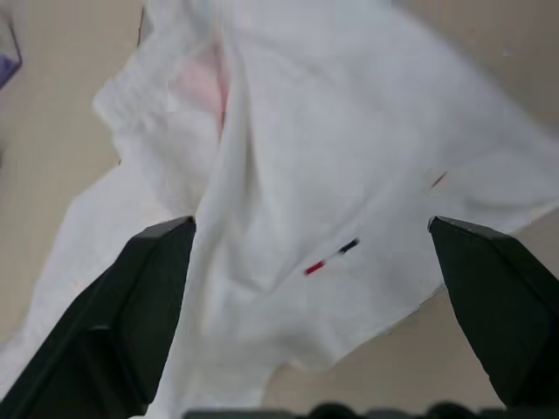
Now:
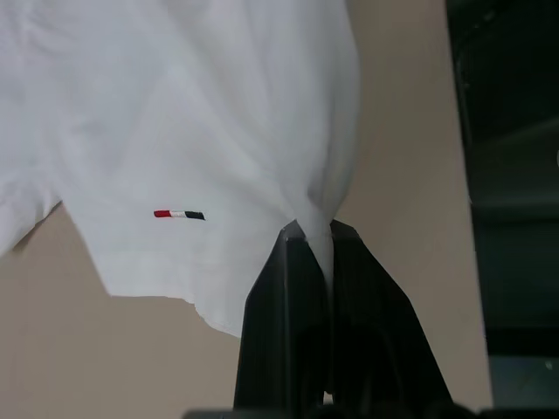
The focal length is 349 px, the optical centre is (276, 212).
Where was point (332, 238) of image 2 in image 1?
on the gripper
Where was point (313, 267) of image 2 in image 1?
on the gripper
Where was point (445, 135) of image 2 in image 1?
out of view
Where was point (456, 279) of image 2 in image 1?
out of view
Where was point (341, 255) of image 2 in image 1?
on the gripper
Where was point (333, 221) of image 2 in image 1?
on the gripper
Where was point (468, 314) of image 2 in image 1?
out of view
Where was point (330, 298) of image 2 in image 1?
on the gripper
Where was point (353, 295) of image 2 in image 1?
on the gripper
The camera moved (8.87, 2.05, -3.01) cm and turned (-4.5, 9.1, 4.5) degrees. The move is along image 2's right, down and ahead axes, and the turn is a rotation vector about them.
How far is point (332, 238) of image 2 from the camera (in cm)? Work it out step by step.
In image 1: it moves with the camera, so can't triangulate
Estimated depth ≈ 7.5 cm
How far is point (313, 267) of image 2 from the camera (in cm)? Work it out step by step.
In image 1: it moves with the camera, so can't triangulate
Estimated depth ≈ 6.9 cm
